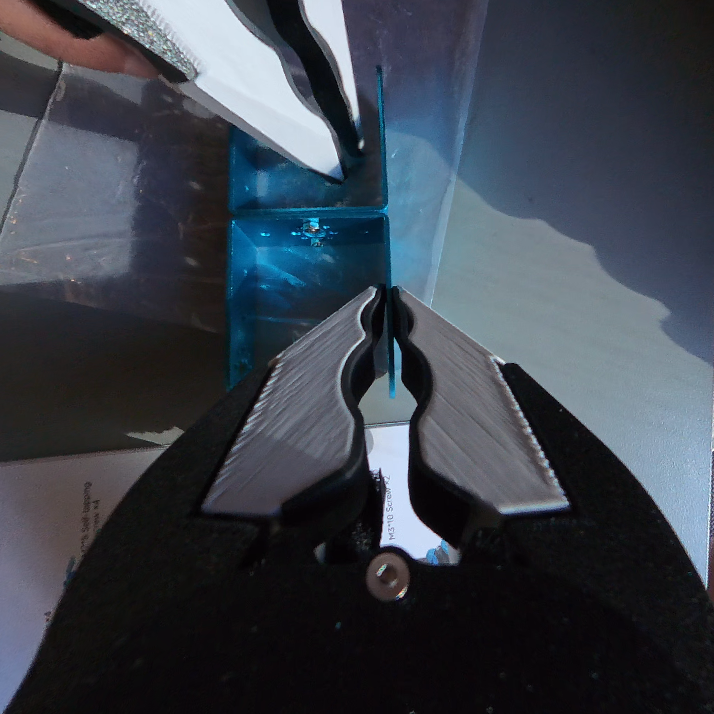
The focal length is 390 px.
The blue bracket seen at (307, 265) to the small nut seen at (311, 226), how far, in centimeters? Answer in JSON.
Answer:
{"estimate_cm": 1.9}
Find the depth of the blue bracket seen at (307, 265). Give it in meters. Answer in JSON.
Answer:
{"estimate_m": 0.156}
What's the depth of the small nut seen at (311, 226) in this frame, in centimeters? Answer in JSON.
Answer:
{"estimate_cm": 14.1}
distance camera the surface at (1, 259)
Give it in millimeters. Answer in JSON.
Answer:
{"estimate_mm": 168}
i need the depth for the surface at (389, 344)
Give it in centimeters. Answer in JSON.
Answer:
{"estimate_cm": 13.2}
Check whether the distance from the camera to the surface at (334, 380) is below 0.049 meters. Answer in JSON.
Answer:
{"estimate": false}
